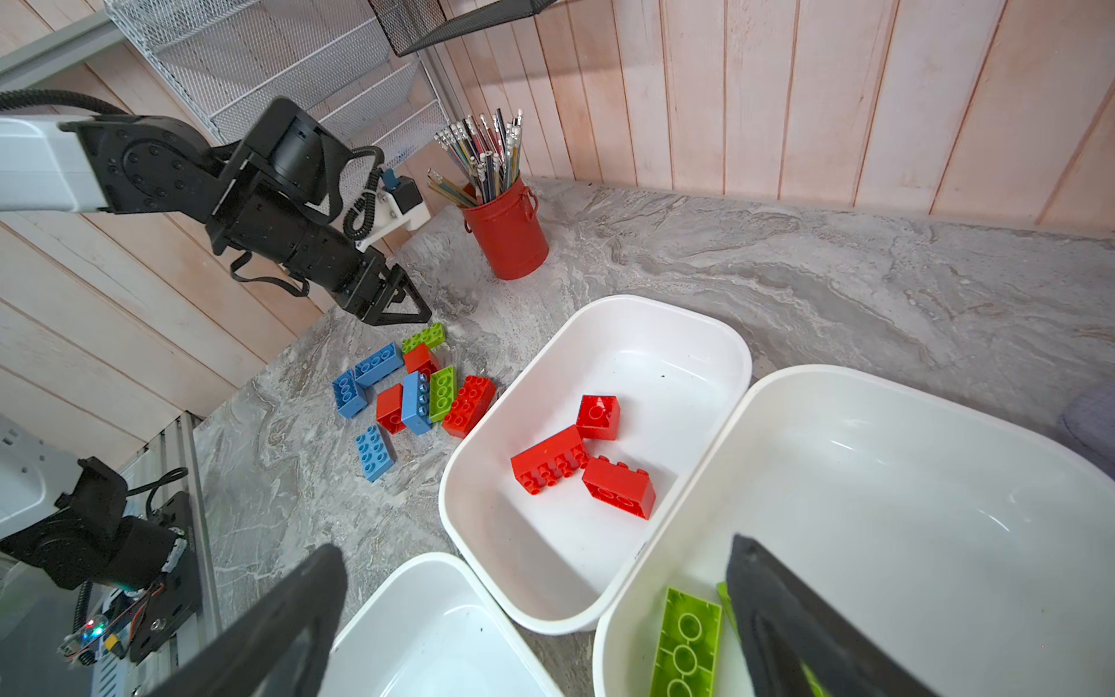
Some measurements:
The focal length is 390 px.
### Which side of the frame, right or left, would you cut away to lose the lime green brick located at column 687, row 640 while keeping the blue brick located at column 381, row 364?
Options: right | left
right

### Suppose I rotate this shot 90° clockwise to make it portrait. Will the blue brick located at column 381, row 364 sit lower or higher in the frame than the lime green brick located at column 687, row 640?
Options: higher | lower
higher

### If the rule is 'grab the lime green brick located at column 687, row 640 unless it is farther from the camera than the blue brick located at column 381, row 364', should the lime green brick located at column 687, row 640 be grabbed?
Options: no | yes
yes

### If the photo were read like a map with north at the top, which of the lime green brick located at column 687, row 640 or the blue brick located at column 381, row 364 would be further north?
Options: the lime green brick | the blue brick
the blue brick

